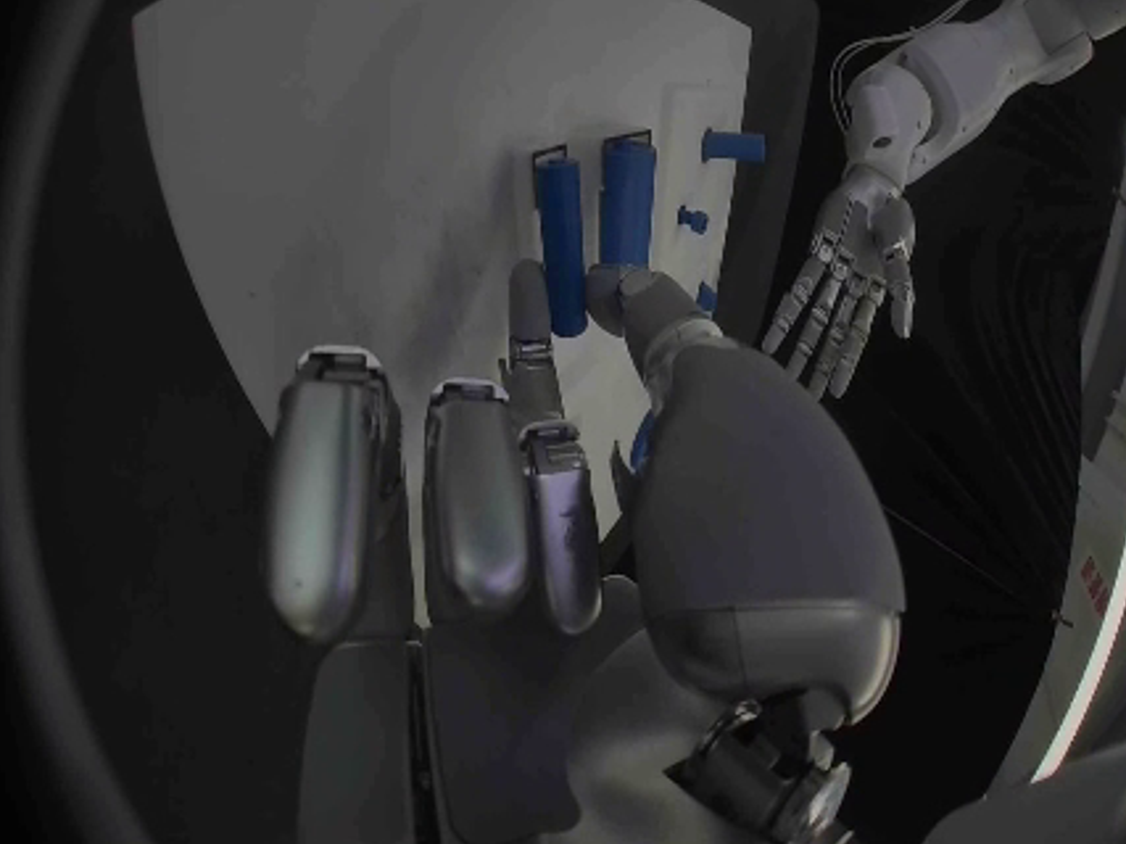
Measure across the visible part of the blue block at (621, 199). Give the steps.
Actual size ≈ 2.5 cm
Edges: (599, 198), (652, 201)
Apparent size = √((652 − 599)² + (201 − 198)²) = 53 px
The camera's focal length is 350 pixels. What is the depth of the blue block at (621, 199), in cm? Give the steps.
Depth = focal length × actual size / apparent size = 350 × 2.5 / 53 = 16.5 cm
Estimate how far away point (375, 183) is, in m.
0.090
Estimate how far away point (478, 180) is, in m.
0.121
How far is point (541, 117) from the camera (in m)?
0.132
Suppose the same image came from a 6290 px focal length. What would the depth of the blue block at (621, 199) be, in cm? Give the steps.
Depth = focal length × actual size / apparent size = 6290 × 2.5 / 53 = 296.7 cm
